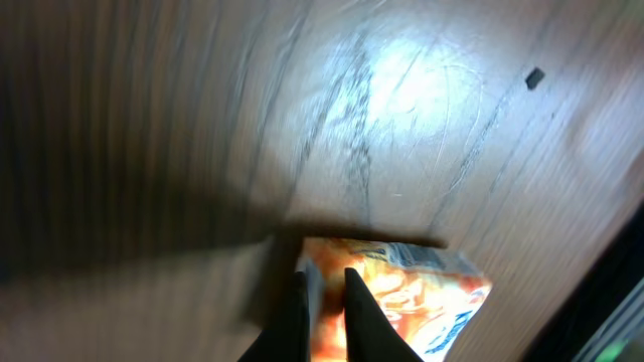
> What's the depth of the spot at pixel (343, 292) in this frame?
0.09 metres
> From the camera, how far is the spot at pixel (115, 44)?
0.07 metres
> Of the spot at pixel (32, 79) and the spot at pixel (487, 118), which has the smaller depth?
the spot at pixel (32, 79)
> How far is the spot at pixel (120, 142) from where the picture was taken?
0.08 metres
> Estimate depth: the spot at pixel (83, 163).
0.08 metres
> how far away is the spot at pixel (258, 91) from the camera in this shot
0.09 metres
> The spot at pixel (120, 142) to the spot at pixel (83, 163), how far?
0.01 metres
